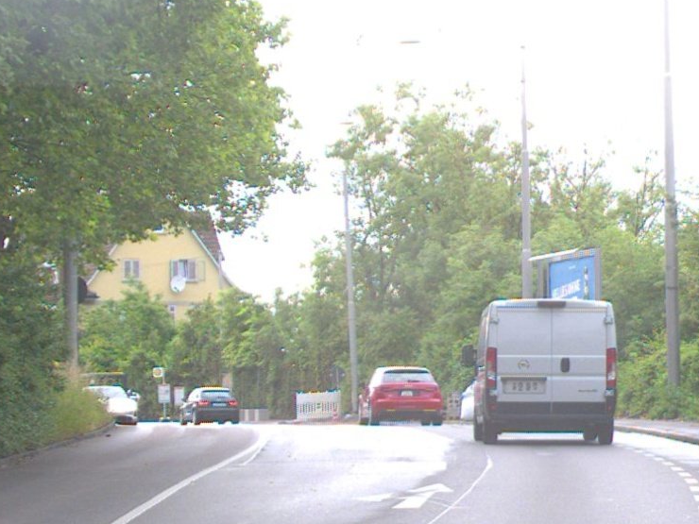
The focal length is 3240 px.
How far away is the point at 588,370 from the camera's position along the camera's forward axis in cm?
4879

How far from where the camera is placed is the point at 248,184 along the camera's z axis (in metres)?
57.2

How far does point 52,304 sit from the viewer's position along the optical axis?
47.5 meters

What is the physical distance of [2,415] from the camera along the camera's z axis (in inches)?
1664
